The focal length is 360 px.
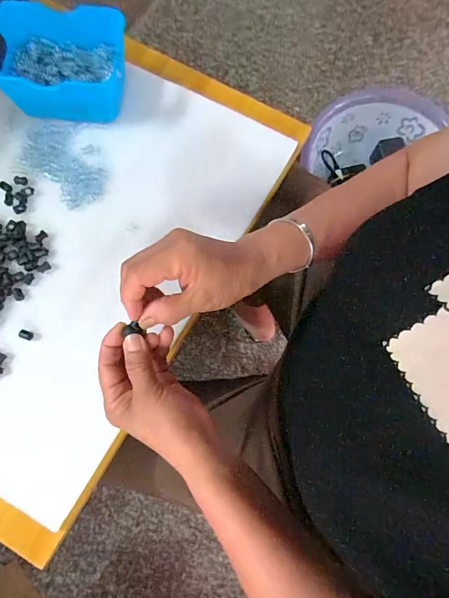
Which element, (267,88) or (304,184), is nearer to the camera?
(304,184)

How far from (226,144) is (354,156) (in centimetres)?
48.2

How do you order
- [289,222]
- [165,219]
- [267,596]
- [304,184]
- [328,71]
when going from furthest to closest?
[328,71]
[304,184]
[165,219]
[289,222]
[267,596]

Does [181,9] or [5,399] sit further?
[181,9]

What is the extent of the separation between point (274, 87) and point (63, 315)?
101.8cm

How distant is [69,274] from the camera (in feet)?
1.35

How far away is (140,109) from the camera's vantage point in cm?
46.7

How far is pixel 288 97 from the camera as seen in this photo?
111.8 centimetres

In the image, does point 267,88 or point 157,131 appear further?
point 267,88

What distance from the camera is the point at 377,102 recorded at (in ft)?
2.46

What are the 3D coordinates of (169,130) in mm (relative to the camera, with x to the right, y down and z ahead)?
(-69, -204, 466)

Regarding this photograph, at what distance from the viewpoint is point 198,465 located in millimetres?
268

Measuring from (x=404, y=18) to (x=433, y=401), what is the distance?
1.43 m

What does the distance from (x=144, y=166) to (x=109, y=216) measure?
3.00 inches

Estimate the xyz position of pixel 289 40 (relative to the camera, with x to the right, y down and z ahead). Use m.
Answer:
(0.189, -0.750, 1.154)

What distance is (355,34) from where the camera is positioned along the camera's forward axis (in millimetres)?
1171

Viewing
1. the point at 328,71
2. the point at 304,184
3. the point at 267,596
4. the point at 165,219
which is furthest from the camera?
the point at 328,71

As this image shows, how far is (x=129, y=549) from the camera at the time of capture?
0.75 m

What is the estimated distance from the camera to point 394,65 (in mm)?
1164

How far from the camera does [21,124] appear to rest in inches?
18.09

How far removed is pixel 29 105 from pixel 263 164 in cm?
28.6

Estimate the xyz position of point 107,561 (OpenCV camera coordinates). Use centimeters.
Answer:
(-26.9, 60.3, 74.1)

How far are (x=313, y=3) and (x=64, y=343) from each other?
4.255 ft
